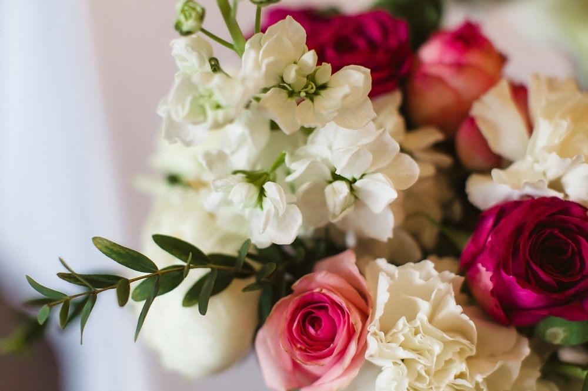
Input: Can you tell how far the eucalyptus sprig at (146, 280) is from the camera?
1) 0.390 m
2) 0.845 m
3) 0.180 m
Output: 1
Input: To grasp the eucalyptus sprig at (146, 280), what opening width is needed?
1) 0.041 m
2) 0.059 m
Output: 1
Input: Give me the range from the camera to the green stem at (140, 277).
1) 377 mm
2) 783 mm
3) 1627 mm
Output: 1
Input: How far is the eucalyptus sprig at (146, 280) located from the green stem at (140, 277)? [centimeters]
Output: 1.3 cm
